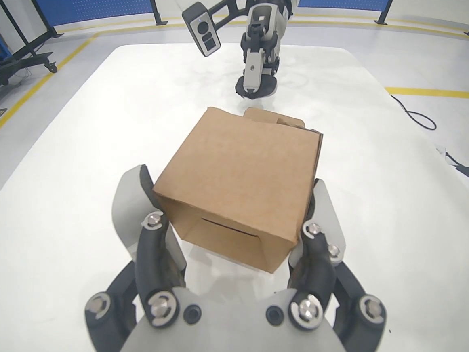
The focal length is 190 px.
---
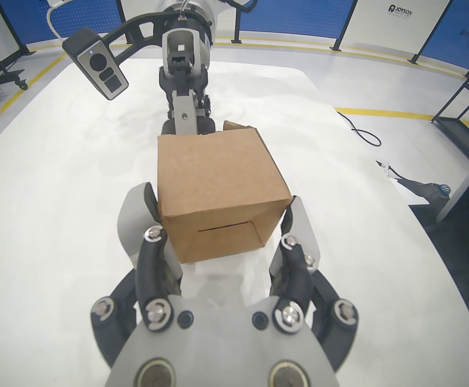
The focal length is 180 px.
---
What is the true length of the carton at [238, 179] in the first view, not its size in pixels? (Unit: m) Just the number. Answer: 0.110
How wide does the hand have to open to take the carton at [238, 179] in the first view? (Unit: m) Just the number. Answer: 0.078
